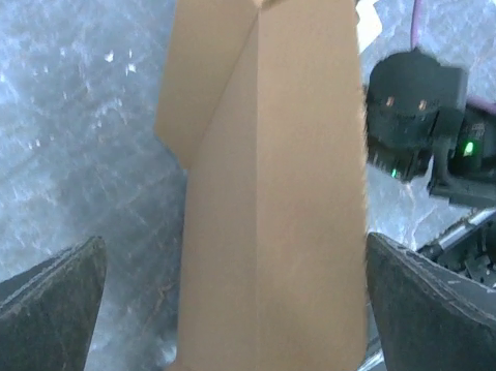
The Euclidean distance from the gripper fingertips to the cardboard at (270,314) is 0.03 meters.
